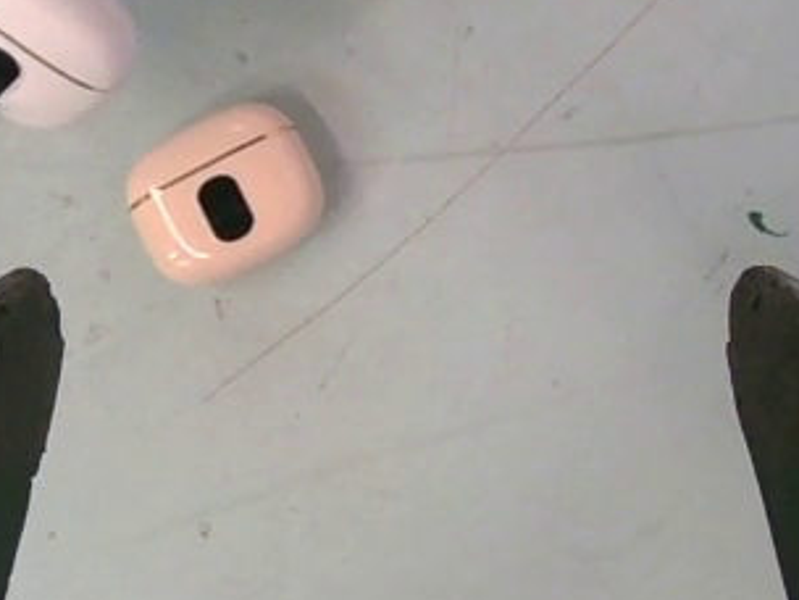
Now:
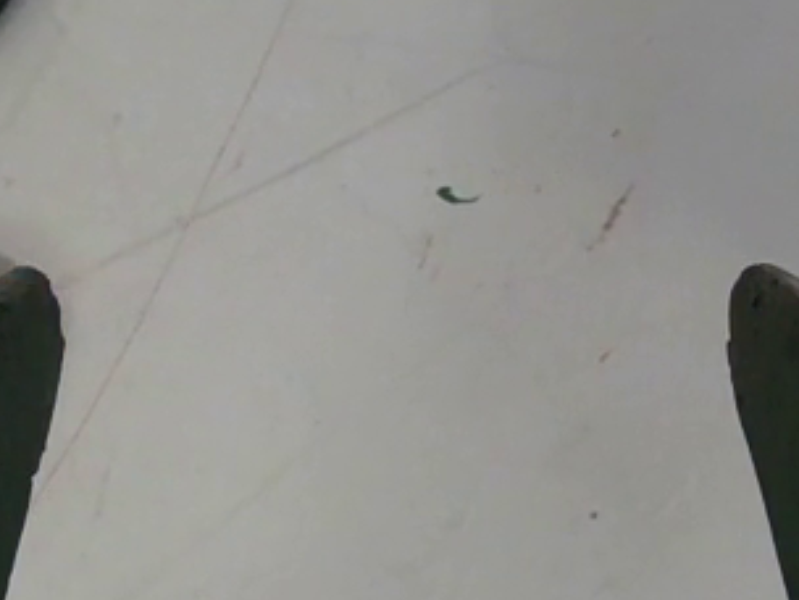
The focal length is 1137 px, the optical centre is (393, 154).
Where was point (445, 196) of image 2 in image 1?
[754, 220]
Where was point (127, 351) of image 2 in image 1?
[402, 248]
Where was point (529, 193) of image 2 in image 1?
out of view
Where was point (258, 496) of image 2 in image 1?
[475, 429]
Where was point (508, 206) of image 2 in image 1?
out of view
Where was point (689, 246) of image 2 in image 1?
out of view
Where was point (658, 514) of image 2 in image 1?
out of view
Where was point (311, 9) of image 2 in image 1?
out of view
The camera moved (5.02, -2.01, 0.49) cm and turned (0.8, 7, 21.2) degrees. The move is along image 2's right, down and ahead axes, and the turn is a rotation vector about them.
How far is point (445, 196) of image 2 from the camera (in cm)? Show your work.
Same point in image 1: (754, 220)
Lens distortion: small
With the camera's turn undone = (754, 220) rotated by (-0.8, -7, -21.2) degrees = (611, 127)
Parallax in x = 611 - 445 = 166 px
Pixels from centre = 611 - 393 = 218 px
Depth = (focal length * move right - pixels from centre * move ahead) / parallax = (1137 * 5.02 - 218 * 0.49) / 166 = (5707.74 - 106.82) / 166 = 5600.92 / 166 = 33.7 cm
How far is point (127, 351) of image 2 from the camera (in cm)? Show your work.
Same point in image 1: (402, 248)
Lens distortion: small
With the camera's turn undone = (402, 248) rotated by (-0.8, -7, -21.2) degrees = (302, 280)
Parallax in x = 302 - 127 = 175 px
Pixels from centre = 302 - 393 = -91 px
Depth = (focal length * move right - pixels from centre * move ahead) / parallax = (1137 * 5.02 - (-91) * 0.49) / 175 = (5707.74 - (-44.59)) / 175 = 5752.33 / 175 = 32.9 cm
